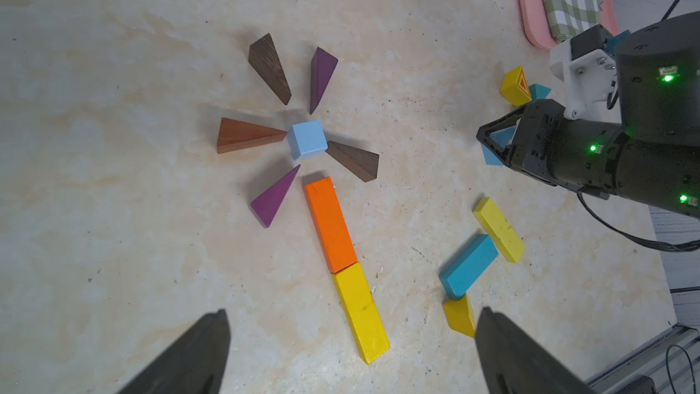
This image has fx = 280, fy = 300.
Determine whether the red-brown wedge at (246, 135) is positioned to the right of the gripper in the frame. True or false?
false
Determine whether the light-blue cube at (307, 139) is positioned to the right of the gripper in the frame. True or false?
false
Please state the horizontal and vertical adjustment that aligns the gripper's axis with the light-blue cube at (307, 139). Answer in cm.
left by 3.7 cm / down by 2.1 cm
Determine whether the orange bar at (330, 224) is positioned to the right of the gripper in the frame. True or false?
false
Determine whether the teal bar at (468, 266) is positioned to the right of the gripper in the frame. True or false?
true
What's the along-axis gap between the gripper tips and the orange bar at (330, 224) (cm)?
16.8 cm
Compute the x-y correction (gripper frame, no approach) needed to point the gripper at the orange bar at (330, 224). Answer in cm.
left by 1.5 cm / down by 9.6 cm
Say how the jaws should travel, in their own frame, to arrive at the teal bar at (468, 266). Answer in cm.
right by 15.0 cm / down by 17.6 cm / forward by 19.2 cm
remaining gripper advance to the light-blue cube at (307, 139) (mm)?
195 mm
